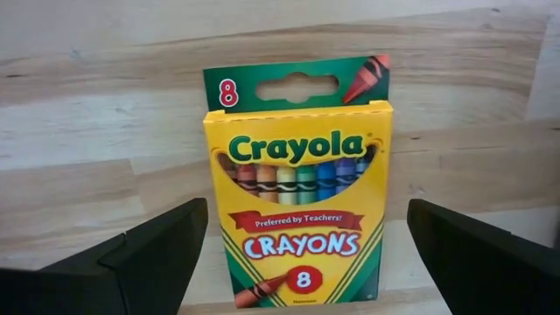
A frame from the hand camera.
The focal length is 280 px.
- Is point column 170, row 221 nearer the camera than point column 506, row 171, or is it the reverse?
- Point column 170, row 221 is nearer.
- If I'm looking through this camera, how far away is point column 315, row 79 in mm?
- It's 112 millimeters away.
- camera to point column 165, row 101 distance pls
Measure in mm.
- The camera is 116 millimeters from point column 165, row 101.
- Can you tell how far point column 191, row 31 is from the camera in mm?
- The camera is 109 millimeters from point column 191, row 31.
- What's the z-distance of point column 466, row 143 from the camera in mm?
- I'd estimate 123 millimeters.
- Can you estimate how far point column 165, row 101 is from point column 506, row 171 in mm?
- Estimated: 153 millimeters.
